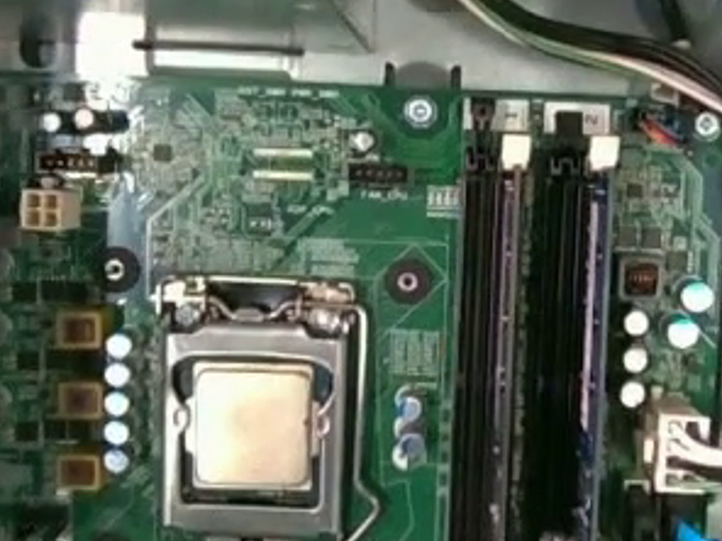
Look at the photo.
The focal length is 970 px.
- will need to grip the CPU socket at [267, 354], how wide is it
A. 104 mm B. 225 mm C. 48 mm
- C
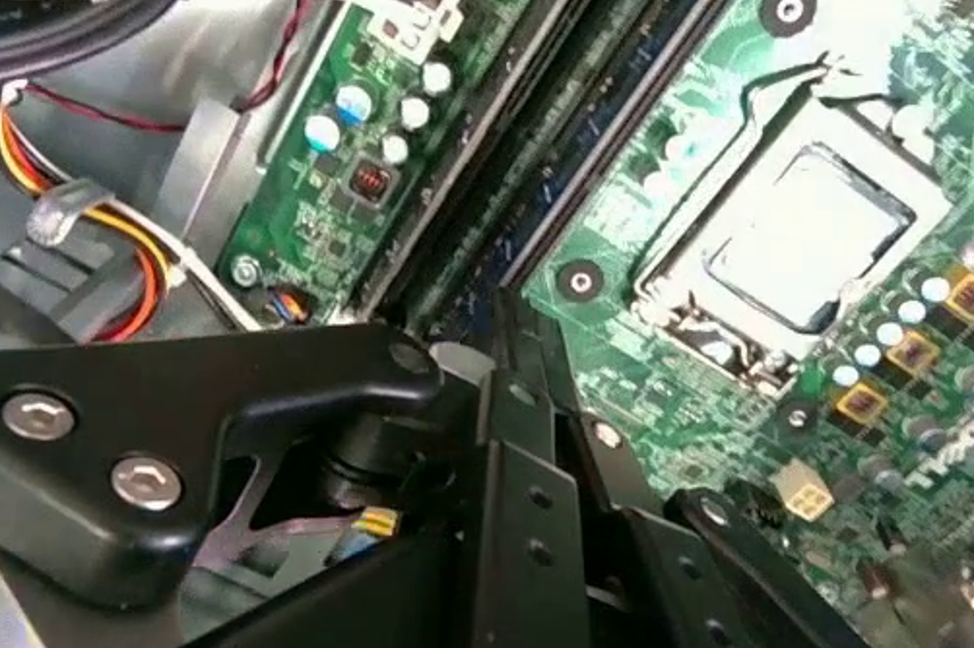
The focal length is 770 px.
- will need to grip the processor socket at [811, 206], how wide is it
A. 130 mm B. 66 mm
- B
